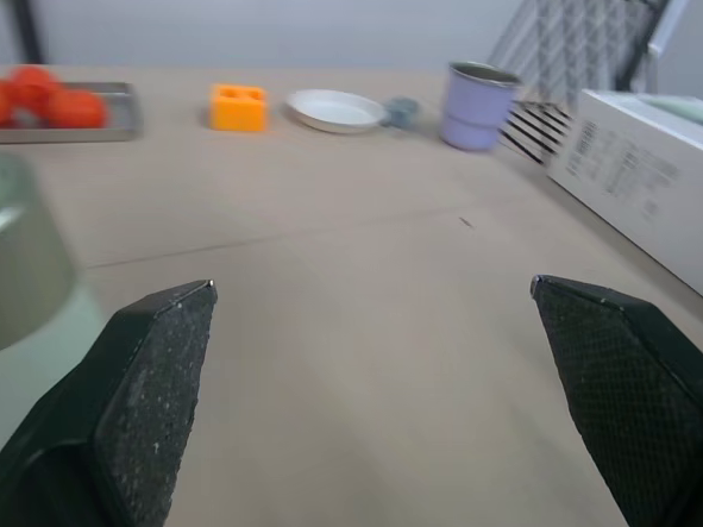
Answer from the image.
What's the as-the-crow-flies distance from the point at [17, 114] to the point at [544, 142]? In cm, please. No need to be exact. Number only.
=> 52
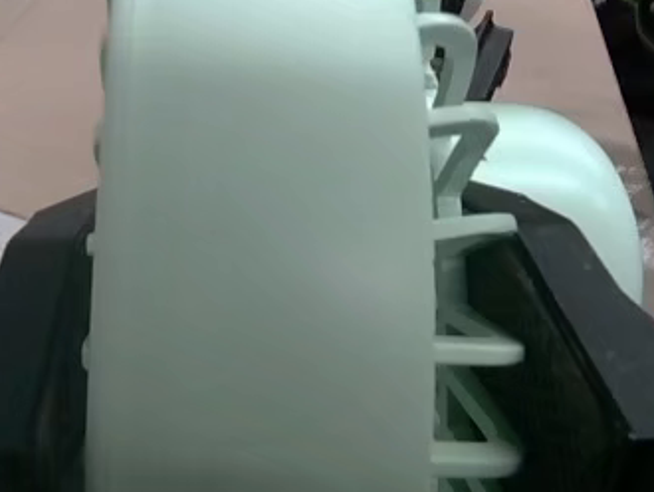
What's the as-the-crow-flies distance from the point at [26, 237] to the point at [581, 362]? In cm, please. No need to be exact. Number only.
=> 5
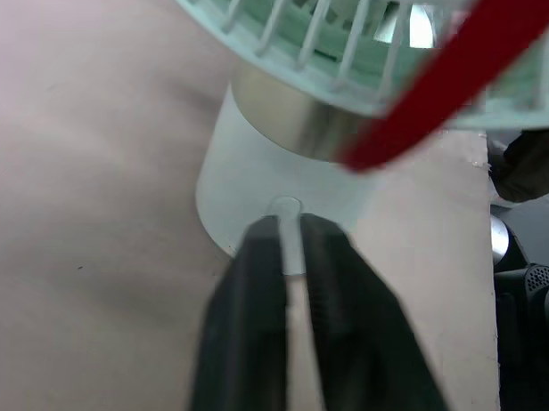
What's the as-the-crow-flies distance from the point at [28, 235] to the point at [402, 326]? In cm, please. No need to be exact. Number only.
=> 13
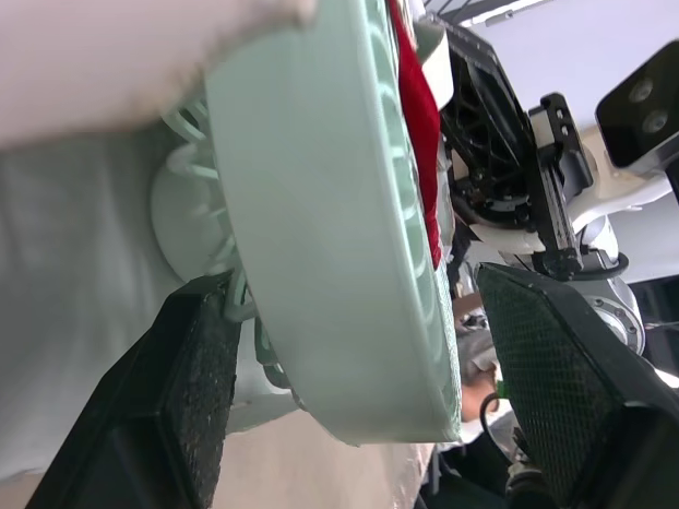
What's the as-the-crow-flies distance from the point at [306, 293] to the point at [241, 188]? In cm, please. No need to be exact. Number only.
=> 2
